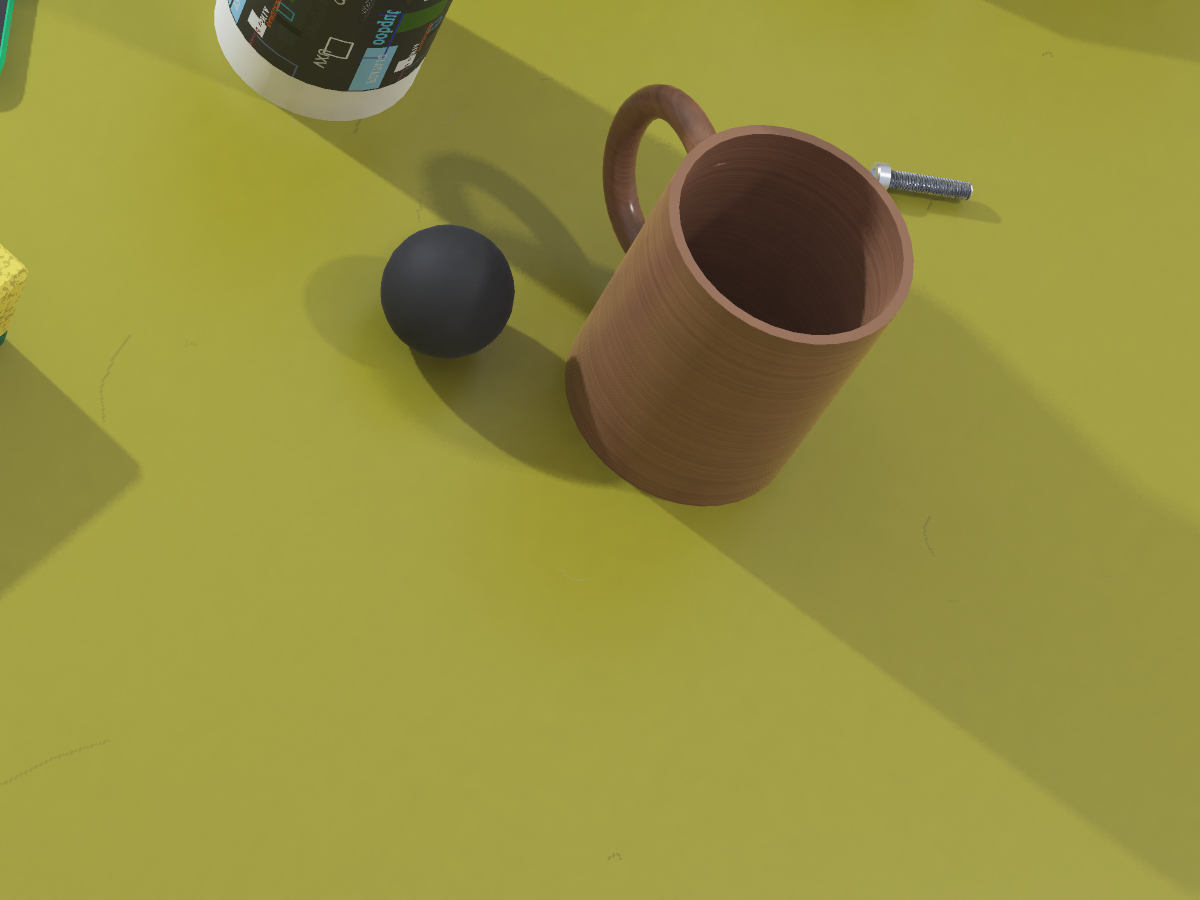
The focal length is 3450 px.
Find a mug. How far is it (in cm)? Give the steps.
Pixel: (699, 357)
Opposite edges: (657, 496), (787, 128)
Apparent span = √((787 - 657)² + (496 - 128)²) = 390 px
True span ≈ 11.3 cm
Distance from the camera = focal length × true span / apparent span = 3450 × 11.3 / 390 = 100.0 cm
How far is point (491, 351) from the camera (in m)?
1.00
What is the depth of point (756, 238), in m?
1.00
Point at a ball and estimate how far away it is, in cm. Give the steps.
Pixel: (447, 291)
Opposite edges: (417, 351), (477, 232)
Apparent span = √((477 - 417)² + (351 - 232)²) = 133 px
True span ≈ 3.8 cm
Distance from the camera = focal length × true span / apparent span = 3450 × 3.8 / 133 = 98.6 cm
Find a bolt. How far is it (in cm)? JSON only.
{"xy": [920, 182], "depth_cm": 108.5}
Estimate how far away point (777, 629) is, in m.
0.99
